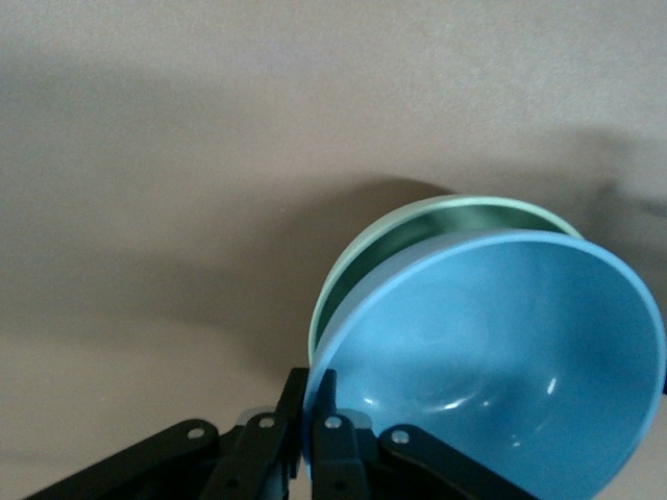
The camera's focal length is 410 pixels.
Pixel 430,377 has a depth from the camera of 18.8 cm.
The depth at pixel 486,134 is 19.5 cm.
Along the camera's viewing axis, pixel 64,156 is 18.7 cm out.
